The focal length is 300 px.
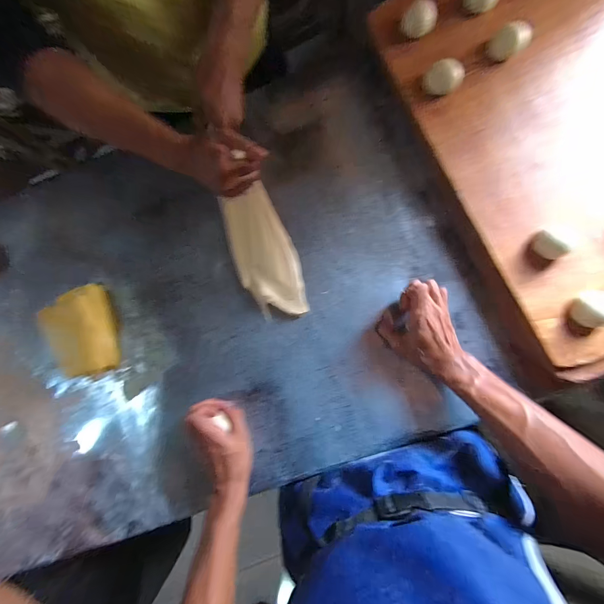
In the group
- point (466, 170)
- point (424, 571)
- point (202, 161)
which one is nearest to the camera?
point (424, 571)

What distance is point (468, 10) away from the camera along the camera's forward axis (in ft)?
1.478

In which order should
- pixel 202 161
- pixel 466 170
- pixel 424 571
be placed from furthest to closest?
pixel 202 161, pixel 466 170, pixel 424 571

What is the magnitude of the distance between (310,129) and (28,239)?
1.791 ft

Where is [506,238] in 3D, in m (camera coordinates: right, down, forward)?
(0.281, -0.088, 0.408)

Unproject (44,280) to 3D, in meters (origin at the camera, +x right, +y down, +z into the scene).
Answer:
(-0.480, -0.040, 0.554)

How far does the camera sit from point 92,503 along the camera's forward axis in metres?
0.490

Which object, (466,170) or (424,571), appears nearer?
(424,571)

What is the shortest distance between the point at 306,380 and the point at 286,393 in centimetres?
3.7

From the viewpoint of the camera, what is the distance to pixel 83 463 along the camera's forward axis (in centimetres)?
48.4

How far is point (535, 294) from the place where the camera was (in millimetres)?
407

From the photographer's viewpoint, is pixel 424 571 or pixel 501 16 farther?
pixel 501 16

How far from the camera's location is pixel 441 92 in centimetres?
43.8

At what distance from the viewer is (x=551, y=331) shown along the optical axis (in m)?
0.393

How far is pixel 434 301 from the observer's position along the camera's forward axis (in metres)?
0.406

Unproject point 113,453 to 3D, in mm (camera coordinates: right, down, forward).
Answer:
(-310, 250, 489)

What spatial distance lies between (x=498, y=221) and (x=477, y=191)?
2.07 inches

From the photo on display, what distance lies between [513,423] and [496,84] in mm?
465

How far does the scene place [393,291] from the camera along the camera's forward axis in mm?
466

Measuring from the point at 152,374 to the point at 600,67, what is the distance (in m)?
1.058

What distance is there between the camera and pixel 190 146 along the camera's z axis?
1.504 feet

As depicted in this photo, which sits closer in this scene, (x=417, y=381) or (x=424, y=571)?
(x=424, y=571)

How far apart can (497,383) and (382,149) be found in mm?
387
